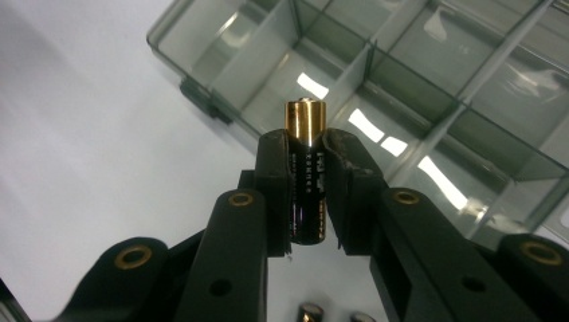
With the surface at (212, 234) set to zero depth, the battery located at (307, 177) sits at 3.1 cm.
Between the surface at (109, 98) and the surface at (252, 81), the lens is nearest to the surface at (252, 81).
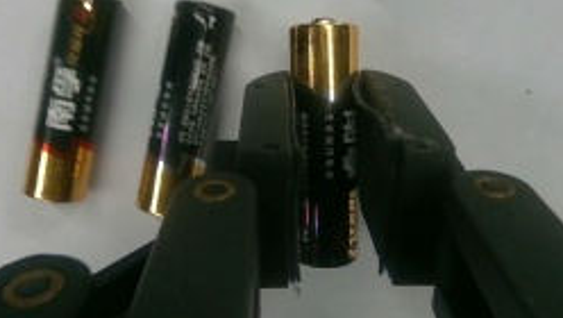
Between the surface at (464, 94) and the surface at (371, 176), the lens is nearest to the surface at (371, 176).
